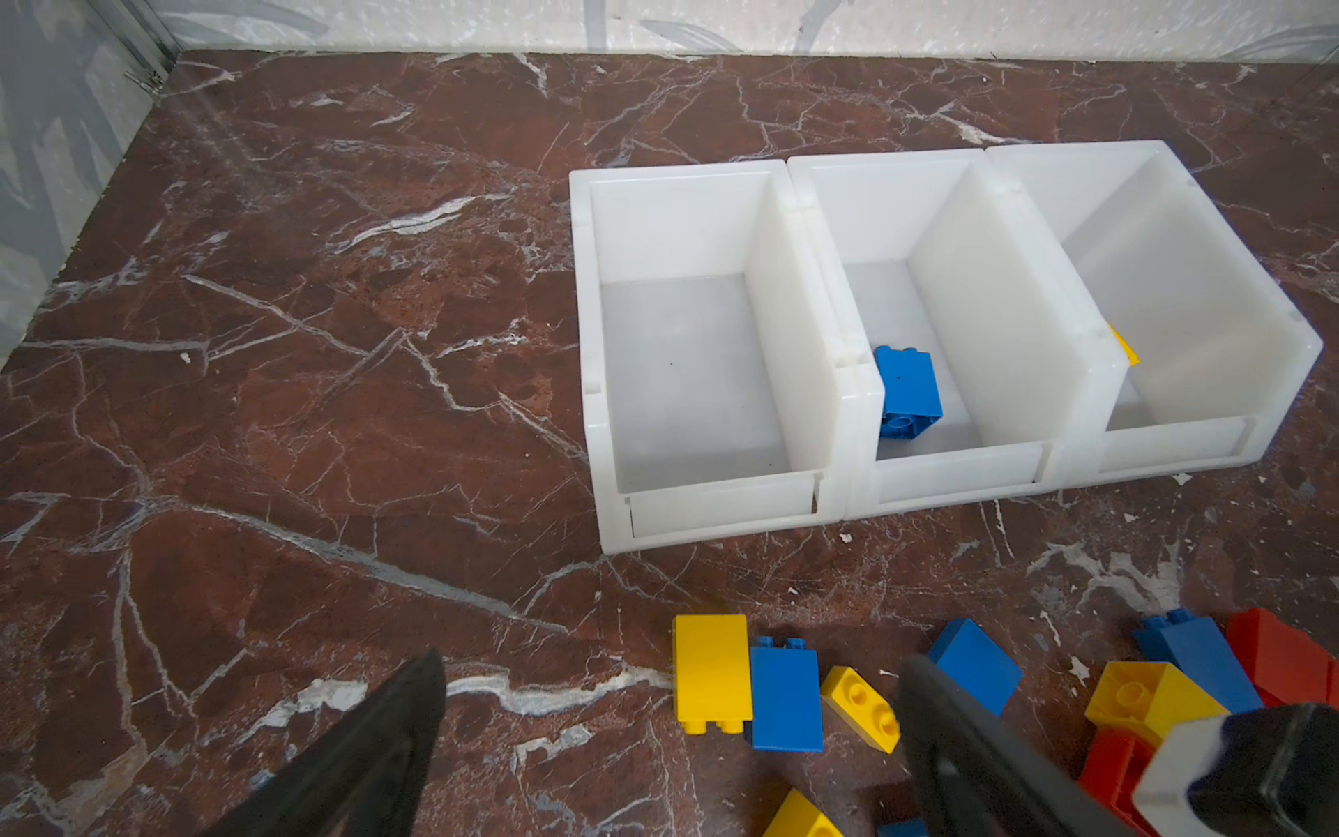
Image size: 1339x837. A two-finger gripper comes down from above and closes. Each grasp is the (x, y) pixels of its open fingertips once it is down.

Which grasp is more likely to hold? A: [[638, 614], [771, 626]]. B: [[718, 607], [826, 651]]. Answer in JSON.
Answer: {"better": "A", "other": "finger_hits_object"}

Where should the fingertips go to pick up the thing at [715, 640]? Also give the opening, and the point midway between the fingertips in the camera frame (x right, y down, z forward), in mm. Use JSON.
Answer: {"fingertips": [[649, 670], [760, 670]], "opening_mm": 53, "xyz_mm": [19, 113, 222]}

